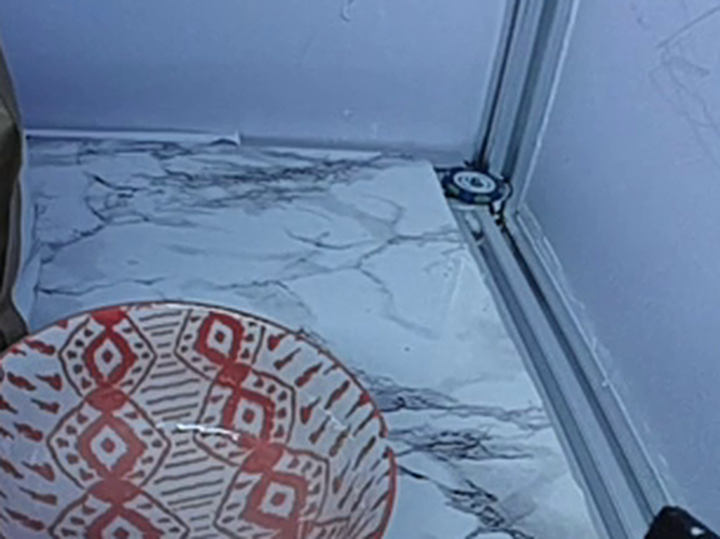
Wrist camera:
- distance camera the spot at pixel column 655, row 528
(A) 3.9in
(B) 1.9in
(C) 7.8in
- A
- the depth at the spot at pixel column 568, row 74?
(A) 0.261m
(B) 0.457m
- B
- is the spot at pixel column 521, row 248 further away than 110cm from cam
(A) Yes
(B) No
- B
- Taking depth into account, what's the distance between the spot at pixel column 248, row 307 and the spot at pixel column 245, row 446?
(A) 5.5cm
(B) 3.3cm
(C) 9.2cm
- C
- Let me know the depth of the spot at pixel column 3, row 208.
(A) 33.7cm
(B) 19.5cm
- B
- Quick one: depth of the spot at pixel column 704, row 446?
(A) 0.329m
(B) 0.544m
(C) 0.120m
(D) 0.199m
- A
